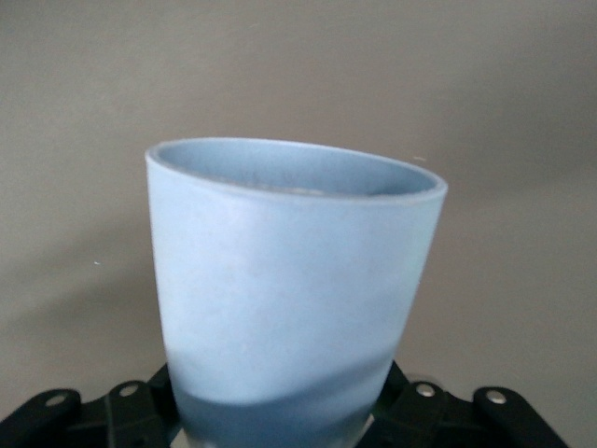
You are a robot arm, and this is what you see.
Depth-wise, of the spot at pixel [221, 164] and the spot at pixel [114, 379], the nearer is the spot at pixel [221, 164].
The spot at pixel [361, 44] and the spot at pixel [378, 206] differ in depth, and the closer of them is the spot at pixel [378, 206].
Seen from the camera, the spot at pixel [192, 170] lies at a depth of 12.5 cm.
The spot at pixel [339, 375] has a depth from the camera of 9.5 cm.
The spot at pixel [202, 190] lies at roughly 7.5 cm from the camera.
